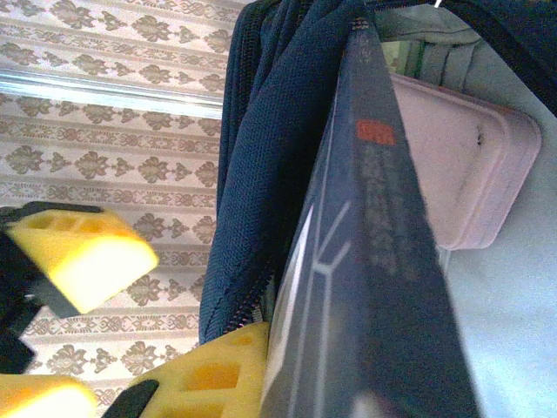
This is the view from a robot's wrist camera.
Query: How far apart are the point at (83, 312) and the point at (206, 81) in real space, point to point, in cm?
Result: Around 73.7 centimeters
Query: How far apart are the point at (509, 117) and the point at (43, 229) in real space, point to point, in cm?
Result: Around 26.6 centimeters
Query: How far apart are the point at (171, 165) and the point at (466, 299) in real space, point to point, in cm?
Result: Around 72.8 centimeters
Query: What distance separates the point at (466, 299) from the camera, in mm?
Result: Around 267 millimeters
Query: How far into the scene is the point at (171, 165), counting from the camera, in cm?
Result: Around 83.7 centimeters
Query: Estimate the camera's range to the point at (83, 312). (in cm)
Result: Around 17.8 centimeters
